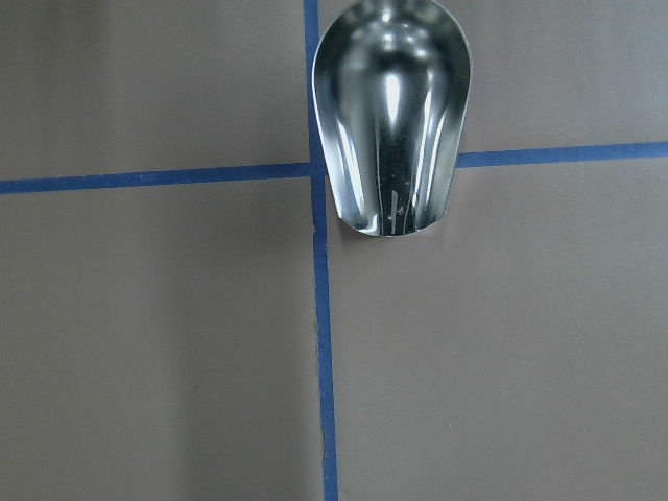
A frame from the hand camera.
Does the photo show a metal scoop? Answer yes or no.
Yes
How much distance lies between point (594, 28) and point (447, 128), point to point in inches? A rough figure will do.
About 5 inches
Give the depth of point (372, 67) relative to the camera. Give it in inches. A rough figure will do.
About 12 inches
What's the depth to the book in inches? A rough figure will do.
I can't find the book in this picture.
